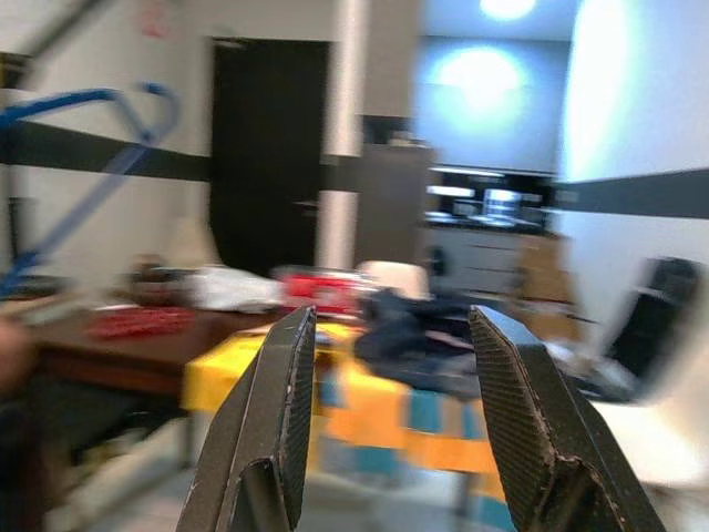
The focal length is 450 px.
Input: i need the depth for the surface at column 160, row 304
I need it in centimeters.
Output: 102.1 cm
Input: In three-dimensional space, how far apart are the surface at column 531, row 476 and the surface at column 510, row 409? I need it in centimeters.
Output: 1.2 cm
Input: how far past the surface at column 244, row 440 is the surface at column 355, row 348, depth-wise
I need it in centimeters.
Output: 61.6 cm
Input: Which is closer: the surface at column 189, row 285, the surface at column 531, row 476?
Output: the surface at column 531, row 476
